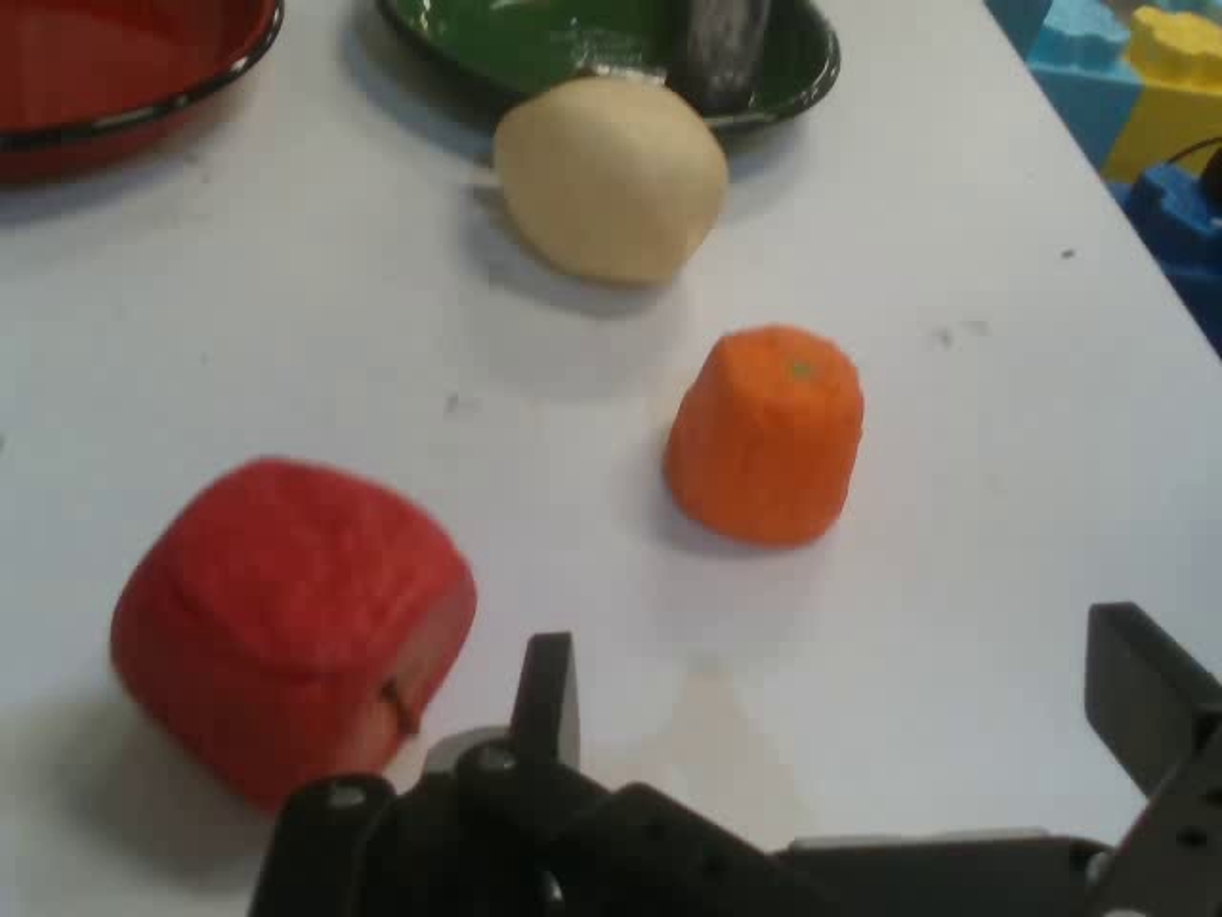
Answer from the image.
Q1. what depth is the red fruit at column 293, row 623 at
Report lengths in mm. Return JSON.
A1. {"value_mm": 232}

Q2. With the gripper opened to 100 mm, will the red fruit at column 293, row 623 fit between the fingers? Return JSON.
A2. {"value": true}

